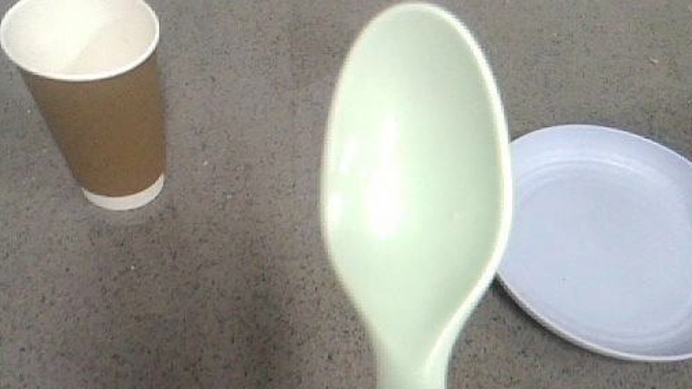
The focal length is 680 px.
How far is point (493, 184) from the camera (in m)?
0.127
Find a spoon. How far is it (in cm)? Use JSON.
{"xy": [417, 169], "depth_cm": 13.0}
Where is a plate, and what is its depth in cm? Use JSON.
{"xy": [633, 258], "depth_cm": 53.4}
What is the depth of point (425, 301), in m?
0.120
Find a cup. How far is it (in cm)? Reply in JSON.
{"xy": [82, 44], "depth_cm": 44.9}
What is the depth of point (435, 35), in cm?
13.5
